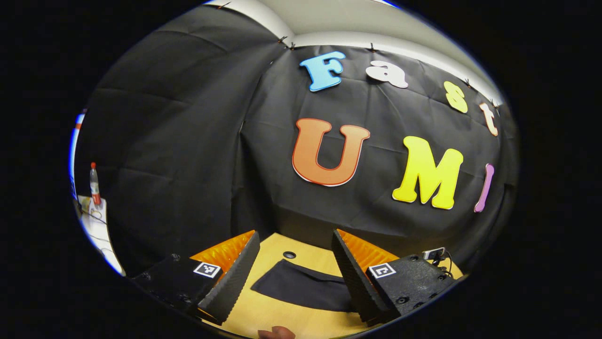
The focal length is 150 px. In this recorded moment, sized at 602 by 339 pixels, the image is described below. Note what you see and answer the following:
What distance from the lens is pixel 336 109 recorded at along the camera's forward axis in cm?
68.5

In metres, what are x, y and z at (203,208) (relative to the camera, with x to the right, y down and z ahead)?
(-0.481, 0.202, 0.622)

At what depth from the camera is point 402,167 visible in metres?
0.58

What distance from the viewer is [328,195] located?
0.69 meters

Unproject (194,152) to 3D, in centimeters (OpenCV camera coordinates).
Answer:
(-47.1, -10.3, 55.0)

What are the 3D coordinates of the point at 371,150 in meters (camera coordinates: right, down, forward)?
(0.329, -0.115, 0.628)

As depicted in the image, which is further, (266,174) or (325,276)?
(266,174)

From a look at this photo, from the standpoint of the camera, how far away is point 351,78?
25.81 inches

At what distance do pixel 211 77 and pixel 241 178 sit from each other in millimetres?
637

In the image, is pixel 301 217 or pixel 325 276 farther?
pixel 301 217

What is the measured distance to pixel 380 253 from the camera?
9.1 cm

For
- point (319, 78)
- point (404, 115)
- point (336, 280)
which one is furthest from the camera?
point (319, 78)

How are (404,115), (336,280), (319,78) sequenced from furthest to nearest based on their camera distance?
(319,78), (404,115), (336,280)

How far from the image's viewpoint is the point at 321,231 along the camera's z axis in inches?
27.40

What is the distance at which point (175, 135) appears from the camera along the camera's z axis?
458 millimetres

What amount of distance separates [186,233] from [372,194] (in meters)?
0.93

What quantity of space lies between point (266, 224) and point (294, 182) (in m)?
0.35

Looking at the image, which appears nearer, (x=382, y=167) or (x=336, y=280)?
(x=336, y=280)

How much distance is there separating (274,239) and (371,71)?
1228 mm

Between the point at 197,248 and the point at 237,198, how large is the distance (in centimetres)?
42.3

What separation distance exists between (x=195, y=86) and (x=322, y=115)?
2.152ft

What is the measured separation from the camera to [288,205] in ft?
2.43

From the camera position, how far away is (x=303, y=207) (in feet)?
2.36
